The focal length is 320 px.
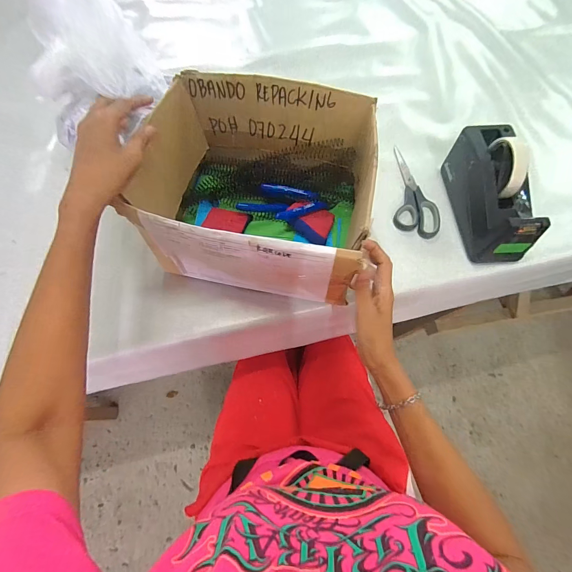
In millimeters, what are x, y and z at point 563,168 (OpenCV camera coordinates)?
(499, -211, 569)

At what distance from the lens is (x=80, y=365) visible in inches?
12.23

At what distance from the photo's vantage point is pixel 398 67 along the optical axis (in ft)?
2.200

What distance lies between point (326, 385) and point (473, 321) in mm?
757

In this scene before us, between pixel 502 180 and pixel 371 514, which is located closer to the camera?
pixel 371 514

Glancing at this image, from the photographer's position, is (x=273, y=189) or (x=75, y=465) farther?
(x=273, y=189)

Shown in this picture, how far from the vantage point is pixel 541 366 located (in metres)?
1.184

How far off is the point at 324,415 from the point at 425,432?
0.796 ft

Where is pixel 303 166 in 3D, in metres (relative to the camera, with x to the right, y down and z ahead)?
(0.029, -0.201, 0.531)

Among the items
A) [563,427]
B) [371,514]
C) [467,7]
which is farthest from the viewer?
[563,427]

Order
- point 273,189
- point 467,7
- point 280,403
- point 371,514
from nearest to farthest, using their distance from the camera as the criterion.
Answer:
point 371,514 → point 273,189 → point 280,403 → point 467,7

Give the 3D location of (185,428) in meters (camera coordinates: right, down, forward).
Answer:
(-0.349, 0.498, 1.103)

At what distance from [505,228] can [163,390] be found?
114.0 cm

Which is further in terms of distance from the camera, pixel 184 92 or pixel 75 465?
pixel 184 92

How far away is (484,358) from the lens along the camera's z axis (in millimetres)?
1213

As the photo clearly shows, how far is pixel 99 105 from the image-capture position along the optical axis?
1.084 ft

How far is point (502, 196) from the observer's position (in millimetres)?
456

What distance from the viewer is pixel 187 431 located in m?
1.100

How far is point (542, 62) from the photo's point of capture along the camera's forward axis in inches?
26.58

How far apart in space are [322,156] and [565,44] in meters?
0.674

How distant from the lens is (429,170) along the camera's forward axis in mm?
570

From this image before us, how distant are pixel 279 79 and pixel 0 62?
0.697 metres

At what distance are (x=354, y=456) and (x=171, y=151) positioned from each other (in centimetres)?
51.4
